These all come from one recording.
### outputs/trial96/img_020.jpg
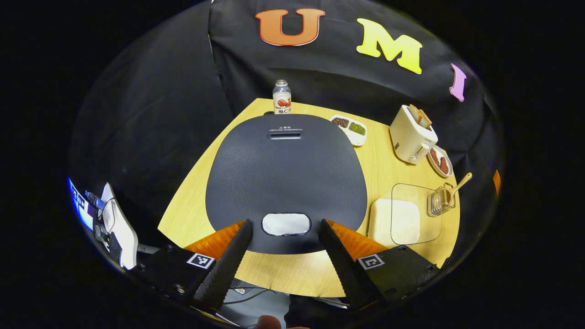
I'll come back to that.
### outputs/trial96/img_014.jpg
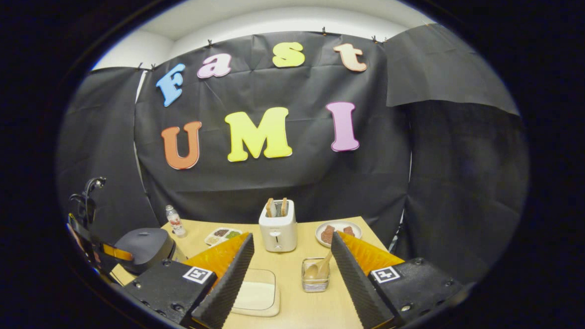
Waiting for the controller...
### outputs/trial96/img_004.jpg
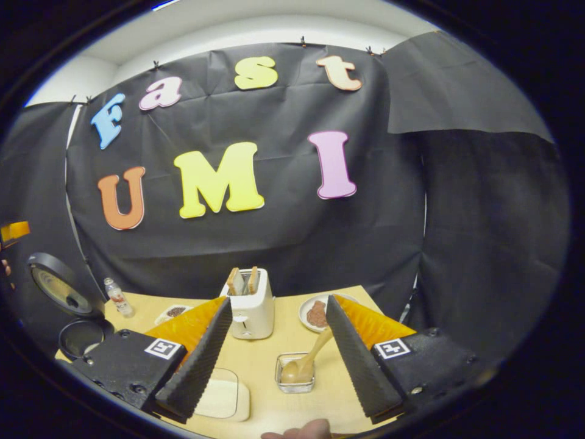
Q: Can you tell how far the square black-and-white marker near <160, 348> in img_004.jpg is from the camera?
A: That's 52 mm.
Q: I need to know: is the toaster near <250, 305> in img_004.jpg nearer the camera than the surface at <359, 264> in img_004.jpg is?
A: Yep
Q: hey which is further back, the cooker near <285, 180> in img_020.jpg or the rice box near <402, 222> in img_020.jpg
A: That's the rice box.
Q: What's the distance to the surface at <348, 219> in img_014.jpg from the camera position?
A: About 719 mm from the camera.
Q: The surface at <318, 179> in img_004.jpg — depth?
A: That's 785 mm.
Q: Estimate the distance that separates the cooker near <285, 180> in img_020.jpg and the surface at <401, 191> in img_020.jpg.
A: My estimate is 291 mm.
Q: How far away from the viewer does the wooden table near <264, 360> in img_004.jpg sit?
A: 373 mm.
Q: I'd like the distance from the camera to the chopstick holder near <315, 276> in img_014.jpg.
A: The chopstick holder near <315, 276> in img_014.jpg sits about 316 mm away.
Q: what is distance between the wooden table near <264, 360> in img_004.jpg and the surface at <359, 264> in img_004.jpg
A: Roughly 629 mm in a straight line.
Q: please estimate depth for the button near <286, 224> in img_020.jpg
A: Estimated at 146 mm.
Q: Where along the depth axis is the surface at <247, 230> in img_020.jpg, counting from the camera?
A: Depth: 128 mm.
